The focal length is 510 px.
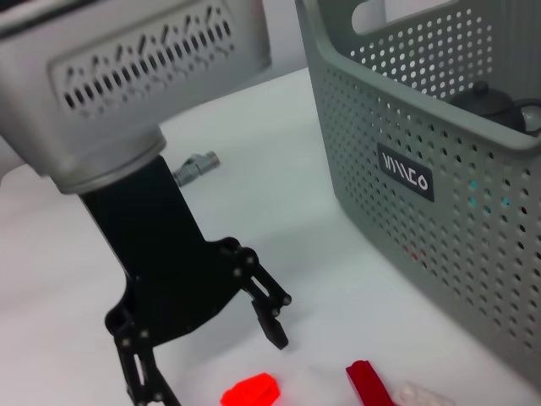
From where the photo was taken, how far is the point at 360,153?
36.6cm

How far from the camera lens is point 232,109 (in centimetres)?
71.6

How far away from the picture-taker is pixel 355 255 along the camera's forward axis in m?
0.415

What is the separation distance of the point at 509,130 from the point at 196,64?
0.134m

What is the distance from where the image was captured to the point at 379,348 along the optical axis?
0.337m

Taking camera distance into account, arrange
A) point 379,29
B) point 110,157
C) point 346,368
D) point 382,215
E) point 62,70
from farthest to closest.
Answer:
1. point 379,29
2. point 382,215
3. point 346,368
4. point 110,157
5. point 62,70

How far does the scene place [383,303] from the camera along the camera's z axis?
0.368 metres

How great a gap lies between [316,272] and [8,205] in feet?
1.377

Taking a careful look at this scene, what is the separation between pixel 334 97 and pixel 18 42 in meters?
0.239

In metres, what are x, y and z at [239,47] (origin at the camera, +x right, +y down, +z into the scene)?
(-0.015, -0.065, 0.212)

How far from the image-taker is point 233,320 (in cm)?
38.6

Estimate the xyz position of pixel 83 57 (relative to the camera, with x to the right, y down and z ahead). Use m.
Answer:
(-0.071, -0.054, 0.189)

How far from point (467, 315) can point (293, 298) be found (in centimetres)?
12.9

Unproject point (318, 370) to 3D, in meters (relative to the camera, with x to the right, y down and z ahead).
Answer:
(0.027, 0.107, 0.333)

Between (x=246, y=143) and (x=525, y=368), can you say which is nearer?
(x=525, y=368)

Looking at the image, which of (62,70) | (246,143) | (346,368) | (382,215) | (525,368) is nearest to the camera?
(62,70)

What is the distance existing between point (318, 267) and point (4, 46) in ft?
0.942

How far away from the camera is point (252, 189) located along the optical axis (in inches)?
20.93

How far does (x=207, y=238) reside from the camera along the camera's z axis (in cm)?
48.0

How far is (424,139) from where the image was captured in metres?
0.280

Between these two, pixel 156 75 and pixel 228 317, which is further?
pixel 228 317

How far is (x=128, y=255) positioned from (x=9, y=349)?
233 mm

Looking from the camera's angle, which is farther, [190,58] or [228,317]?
[228,317]
